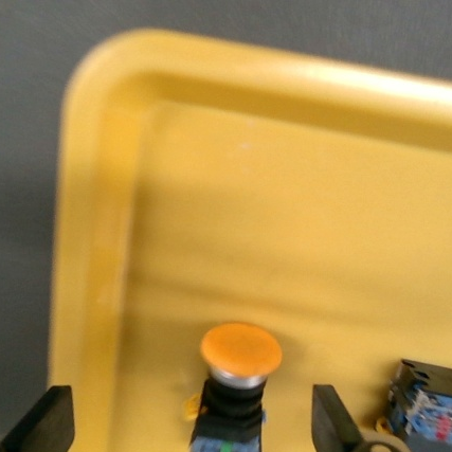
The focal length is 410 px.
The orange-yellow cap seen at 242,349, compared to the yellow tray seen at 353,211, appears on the left side in the image.
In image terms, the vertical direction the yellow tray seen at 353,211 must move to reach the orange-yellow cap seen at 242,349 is down.
